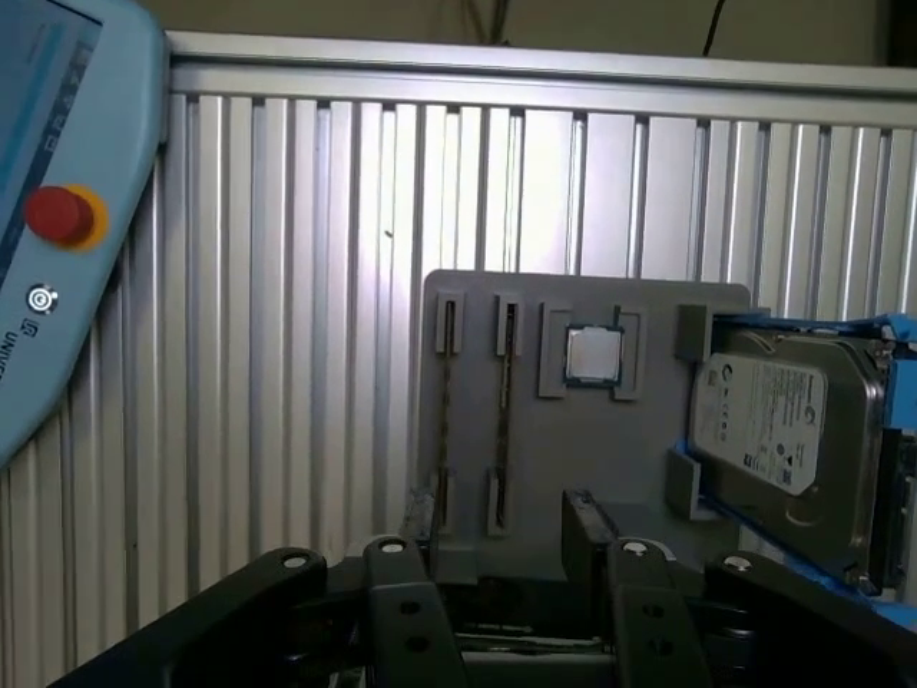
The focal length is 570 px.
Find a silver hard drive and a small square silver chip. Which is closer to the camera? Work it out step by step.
Silver hard drive: at (781, 430), depth ~ 26.5 cm
Small square silver chip: at (592, 354), depth ~ 34.4 cm
Comparison: 26.5 < 34.4
Closer to the camera: silver hard drive
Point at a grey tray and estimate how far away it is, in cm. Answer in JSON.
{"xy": [645, 307], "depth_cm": 35.2}
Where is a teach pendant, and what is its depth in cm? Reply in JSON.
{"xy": [56, 214], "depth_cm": 29.6}
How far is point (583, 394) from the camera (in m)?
0.356
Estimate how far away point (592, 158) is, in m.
0.353
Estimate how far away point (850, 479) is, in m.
0.223
